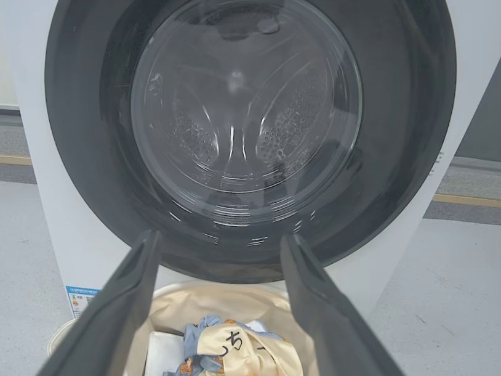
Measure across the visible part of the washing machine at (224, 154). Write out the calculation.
Real size ≈ 59.4 cm
Opposite edges: (31, 154), (453, 154)
Apparent size = 453 - 31 = 422 px
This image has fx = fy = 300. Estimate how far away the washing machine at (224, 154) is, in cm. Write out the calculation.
Depth = focal length · real size / apparent size = 300 · 59.4 / 422 = 42.2 cm
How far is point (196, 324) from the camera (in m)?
0.555
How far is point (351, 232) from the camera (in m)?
0.444
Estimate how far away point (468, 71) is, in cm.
35.1
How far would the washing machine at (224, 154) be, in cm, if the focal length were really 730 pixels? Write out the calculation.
Depth = focal length · real size / apparent size = 730 · 59.4 / 422 = 102.8 cm
